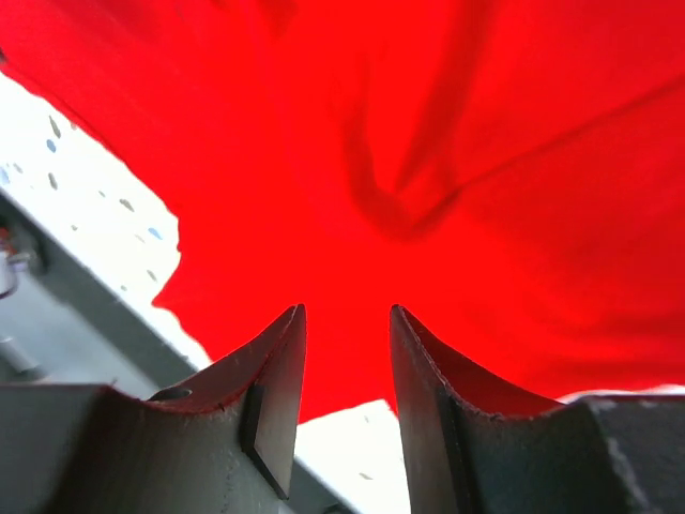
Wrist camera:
The spot at 345,16 and the spot at 317,146: which is further from the camera? the spot at 317,146
Give me the difference in range between the spot at 161,220 and the spot at 562,226, the first being farther. (Unit: cm) 16.2 centimetres
Report the depth value at the spot at 150,208. (Unit: cm) 31.3 centimetres
Given the spot at 340,87 and the spot at 255,434, return the one farther from the camera. the spot at 340,87
If you measured straight from the spot at 161,220 to the spot at 255,434 with a ruler, what would you get (cm)? 27.9 centimetres
